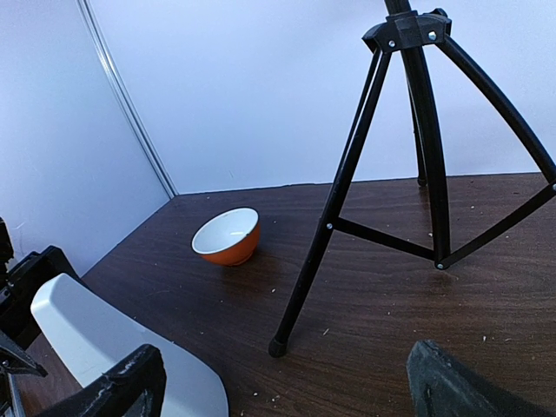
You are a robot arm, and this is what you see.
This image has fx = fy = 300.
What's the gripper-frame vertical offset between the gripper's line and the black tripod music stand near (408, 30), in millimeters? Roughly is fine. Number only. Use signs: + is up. +135
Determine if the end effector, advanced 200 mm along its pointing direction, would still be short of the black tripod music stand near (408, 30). No.
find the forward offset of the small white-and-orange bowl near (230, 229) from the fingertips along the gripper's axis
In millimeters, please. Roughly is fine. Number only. 388
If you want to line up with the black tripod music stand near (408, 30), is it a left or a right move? right
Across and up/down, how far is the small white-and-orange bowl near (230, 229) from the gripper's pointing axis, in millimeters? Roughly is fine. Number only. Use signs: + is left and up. (+91, -151)
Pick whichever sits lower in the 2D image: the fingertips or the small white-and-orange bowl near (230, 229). The fingertips.
